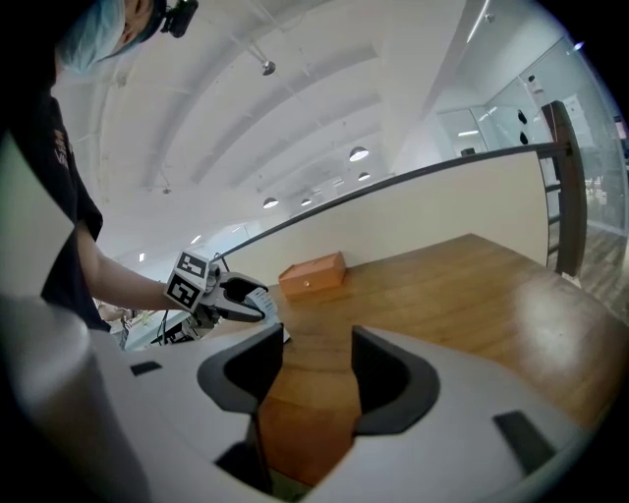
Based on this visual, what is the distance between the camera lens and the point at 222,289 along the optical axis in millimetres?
262

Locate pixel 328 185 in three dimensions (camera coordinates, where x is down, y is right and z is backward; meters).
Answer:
(-2.367, 0.450, -5.054)

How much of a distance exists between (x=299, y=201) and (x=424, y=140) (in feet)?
14.364

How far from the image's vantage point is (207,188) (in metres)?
4.015

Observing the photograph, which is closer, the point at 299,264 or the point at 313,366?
the point at 313,366

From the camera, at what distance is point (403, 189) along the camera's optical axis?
18.02 inches

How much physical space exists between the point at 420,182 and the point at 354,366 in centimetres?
58.0

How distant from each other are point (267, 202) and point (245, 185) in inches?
49.78

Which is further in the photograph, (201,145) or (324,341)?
(201,145)

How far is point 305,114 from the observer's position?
273.6 cm

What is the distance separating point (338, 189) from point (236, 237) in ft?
14.553

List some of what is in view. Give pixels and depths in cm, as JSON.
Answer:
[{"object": "fan", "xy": [253, 295], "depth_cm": 29.2}]

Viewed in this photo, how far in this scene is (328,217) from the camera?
0.580 meters

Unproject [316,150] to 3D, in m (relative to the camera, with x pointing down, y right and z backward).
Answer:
(-3.084, 0.023, -4.056)

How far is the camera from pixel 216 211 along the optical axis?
436.9cm

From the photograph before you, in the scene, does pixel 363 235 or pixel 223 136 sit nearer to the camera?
pixel 363 235

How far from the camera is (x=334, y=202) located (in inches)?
22.05

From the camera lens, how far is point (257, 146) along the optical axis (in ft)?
10.740
